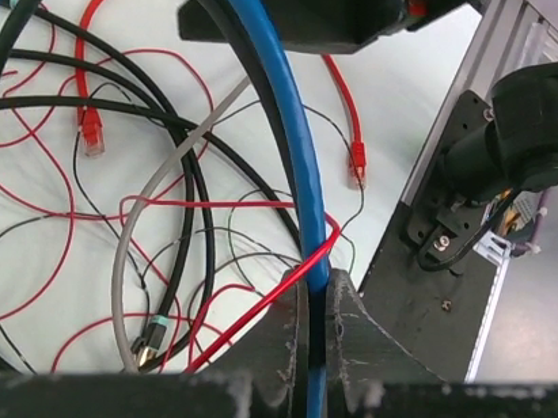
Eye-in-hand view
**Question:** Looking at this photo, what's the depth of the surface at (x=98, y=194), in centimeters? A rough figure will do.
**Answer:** about 36 centimeters

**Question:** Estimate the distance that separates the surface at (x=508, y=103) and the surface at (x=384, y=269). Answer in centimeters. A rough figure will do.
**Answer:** about 16 centimeters

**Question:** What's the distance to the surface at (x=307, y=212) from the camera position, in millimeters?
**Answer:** about 124 millimeters

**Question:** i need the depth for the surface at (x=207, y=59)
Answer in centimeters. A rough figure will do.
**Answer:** about 43 centimeters

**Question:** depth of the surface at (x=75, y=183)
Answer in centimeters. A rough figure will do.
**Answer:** about 36 centimeters

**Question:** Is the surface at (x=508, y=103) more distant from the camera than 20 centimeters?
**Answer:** yes

